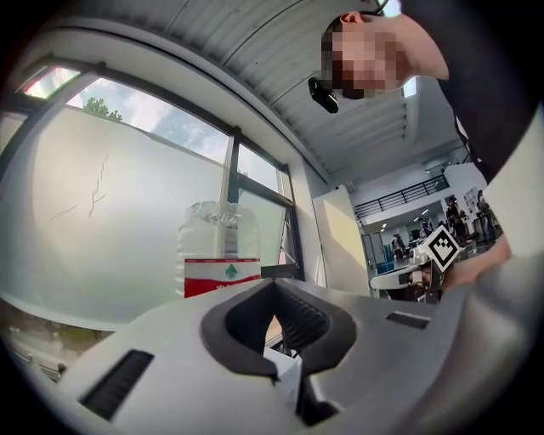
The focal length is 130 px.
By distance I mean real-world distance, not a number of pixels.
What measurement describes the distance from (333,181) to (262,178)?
1.76m

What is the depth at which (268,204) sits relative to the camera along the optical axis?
140.9 cm

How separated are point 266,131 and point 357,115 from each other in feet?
4.39

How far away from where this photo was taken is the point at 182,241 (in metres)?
0.27

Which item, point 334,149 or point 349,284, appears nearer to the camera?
point 349,284

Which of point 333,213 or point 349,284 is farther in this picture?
point 333,213

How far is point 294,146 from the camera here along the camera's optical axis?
1.68m

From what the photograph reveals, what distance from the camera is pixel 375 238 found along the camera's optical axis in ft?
4.61

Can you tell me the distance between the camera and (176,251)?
63.2 centimetres

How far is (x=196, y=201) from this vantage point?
0.81 metres

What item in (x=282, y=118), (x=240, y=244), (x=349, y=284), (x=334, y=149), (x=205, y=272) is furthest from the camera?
(x=334, y=149)

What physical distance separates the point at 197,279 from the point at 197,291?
0.03m

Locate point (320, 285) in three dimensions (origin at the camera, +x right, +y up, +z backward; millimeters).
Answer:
(502, -712, -1203)

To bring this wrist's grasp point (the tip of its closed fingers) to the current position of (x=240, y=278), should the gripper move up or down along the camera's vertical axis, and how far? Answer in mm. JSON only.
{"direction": "down", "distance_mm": 82}

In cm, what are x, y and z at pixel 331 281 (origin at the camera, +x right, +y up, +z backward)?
(59.6, -65.3, -114.9)

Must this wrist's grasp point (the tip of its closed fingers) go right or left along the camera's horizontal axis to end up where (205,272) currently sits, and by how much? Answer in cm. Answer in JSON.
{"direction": "left", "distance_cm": 14.6}

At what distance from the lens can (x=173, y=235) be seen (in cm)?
64.5

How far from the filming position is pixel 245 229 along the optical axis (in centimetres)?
31.3

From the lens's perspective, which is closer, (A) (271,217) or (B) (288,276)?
(B) (288,276)

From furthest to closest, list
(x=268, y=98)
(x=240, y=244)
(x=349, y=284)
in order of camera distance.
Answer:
1. (x=268, y=98)
2. (x=349, y=284)
3. (x=240, y=244)

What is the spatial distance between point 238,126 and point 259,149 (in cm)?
40.1

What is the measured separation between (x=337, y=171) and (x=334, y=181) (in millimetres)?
241

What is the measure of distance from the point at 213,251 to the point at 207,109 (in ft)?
4.85

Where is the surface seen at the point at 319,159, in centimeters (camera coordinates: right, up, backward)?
(87.5, 107.3, -218.2)

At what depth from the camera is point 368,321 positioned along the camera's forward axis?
42 millimetres

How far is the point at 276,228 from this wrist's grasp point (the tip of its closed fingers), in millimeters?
1311

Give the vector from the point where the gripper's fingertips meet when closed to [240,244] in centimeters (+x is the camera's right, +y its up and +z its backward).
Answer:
(-8.2, -1.0, -17.9)
